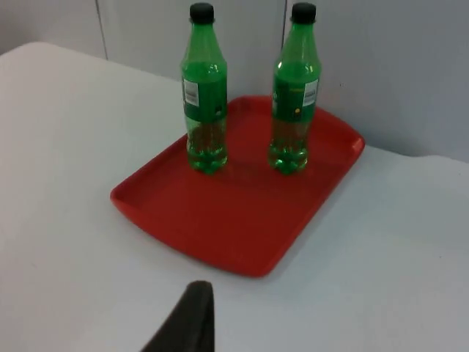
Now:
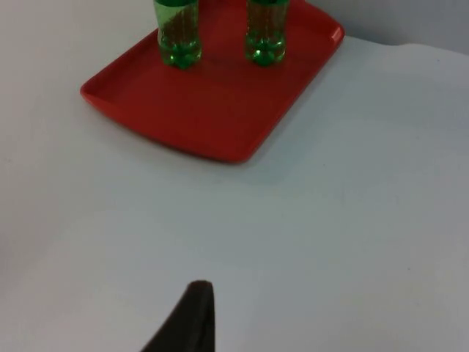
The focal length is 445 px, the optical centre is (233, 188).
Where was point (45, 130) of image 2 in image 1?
[73, 234]
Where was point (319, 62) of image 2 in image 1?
[341, 172]
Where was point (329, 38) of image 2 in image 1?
[350, 148]
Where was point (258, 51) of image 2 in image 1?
[280, 161]
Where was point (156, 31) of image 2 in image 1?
[185, 136]
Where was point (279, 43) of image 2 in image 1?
[301, 153]
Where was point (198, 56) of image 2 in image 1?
[224, 162]
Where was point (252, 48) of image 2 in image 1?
[275, 155]
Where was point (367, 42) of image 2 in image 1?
[387, 152]
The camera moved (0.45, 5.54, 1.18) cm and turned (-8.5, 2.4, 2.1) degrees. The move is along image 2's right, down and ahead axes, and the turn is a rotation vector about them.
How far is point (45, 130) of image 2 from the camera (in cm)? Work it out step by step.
Same point in image 1: (73, 234)
Lens distortion: small
Corrected for the turn = (73, 234) rotated by (8.5, -2.4, -2.1) degrees = (53, 174)
Shift in y = 174 - 130 = 44 px
Pixels from centre = 174 - 188 = -14 px
Depth = (focal length * move down - pixels from centre * move ahead) / shift = (445 * 5.54 - (-14) * 1.18) / 44 = (2465.3 - (-16.52)) / 44 = 2481.82 / 44 = 56.4 cm
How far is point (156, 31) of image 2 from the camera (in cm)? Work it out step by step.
Same point in image 1: (185, 136)
Lens distortion: small
Corrected for the turn = (185, 136) rotated by (8.5, -2.4, -2.1) degrees = (161, 69)
Shift in y = 69 - 31 = 38 px
Pixels from centre = 69 - 188 = -119 px
Depth = (focal length * move down - pixels from centre * move ahead) / shift = (445 * 5.54 - (-119) * 1.18) / 38 = (2465.3 - (-140.42)) / 38 = 2605.72 / 38 = 68.6 cm
